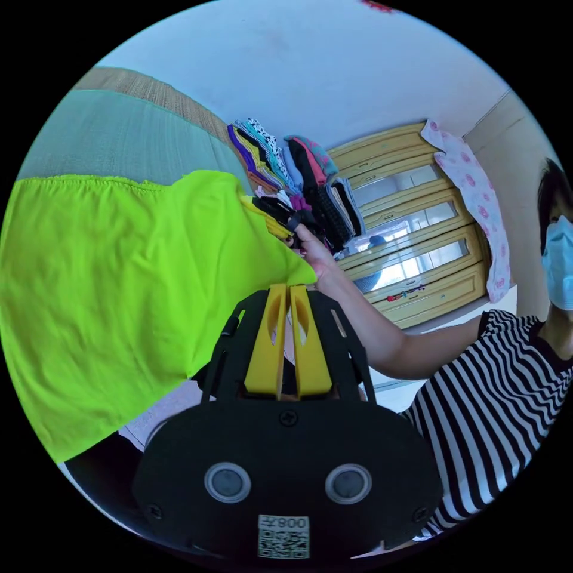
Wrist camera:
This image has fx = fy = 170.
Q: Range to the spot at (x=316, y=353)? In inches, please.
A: 3.0
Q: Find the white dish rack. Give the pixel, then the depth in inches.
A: not visible
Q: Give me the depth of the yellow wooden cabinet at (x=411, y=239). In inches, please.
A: 51.4
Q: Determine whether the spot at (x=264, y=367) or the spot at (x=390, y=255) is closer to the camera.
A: spot at (x=264, y=367)
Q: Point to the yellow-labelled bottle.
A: yellow-labelled bottle not found
